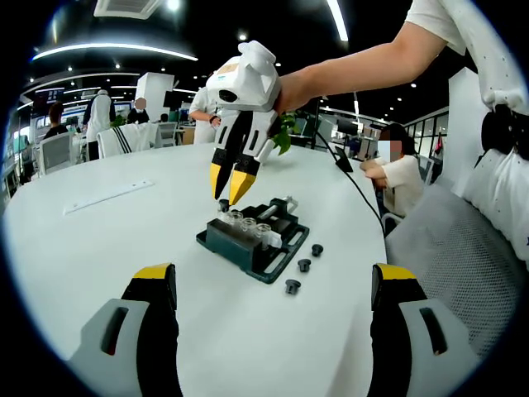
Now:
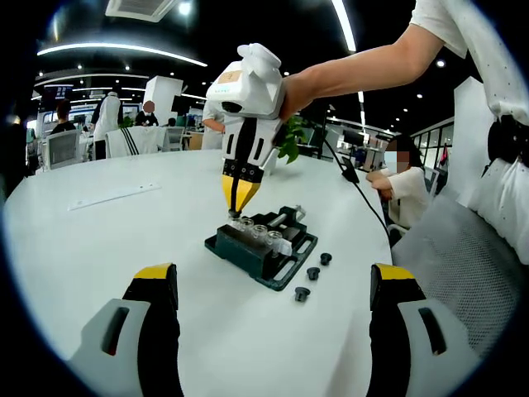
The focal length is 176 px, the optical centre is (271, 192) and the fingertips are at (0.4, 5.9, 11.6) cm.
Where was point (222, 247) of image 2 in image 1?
[213, 241]
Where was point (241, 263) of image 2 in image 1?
[232, 256]
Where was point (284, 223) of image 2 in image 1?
[275, 215]
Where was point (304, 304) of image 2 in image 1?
[295, 297]
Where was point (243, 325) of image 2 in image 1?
[235, 319]
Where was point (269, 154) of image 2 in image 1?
[264, 145]
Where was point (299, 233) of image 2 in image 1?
[290, 225]
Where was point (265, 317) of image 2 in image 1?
[257, 310]
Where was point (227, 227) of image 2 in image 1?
[217, 221]
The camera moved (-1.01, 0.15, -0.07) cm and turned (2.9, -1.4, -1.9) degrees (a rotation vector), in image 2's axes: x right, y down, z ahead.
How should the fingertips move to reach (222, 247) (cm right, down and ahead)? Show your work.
Match in image 1: (213, 241)
Lens distortion: small
Corrected for the turn = (213, 241) rotated by (-2.9, 1.4, 1.9) degrees = (215, 248)
Disparity in x = 215 − 222 = -7 px, too small to triangulate
Depth by eye ≈ 22.4 cm
Right of the camera ≈ -6.6 cm
Down from the camera ≈ 7.5 cm
From the fingertips = (right, down, depth) − fingertips = (-6.6, 7.5, 22.4) − (0.4, 5.9, 11.6) = (-7.0, 1.6, 10.8) cm
Between the fingers? no
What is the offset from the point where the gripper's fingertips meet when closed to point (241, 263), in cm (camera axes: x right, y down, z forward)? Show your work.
Match in image 1: (232, 256)
Lens distortion: small
Corrected for the turn = (232, 256) rotated by (-2.9, 1.4, 1.9) degrees = (233, 265)
Disparity in x = 233 − 241 = -8 px, too small to triangulate
Depth by eye ≈ 21.1 cm
Right of the camera ≈ -3.8 cm
Down from the camera ≈ 9.1 cm
From the fingertips = (right, down, depth) − fingertips = (-3.8, 9.1, 21.1) − (0.4, 5.9, 11.6) = (-4.2, 3.2, 9.5) cm
Between the fingers? no
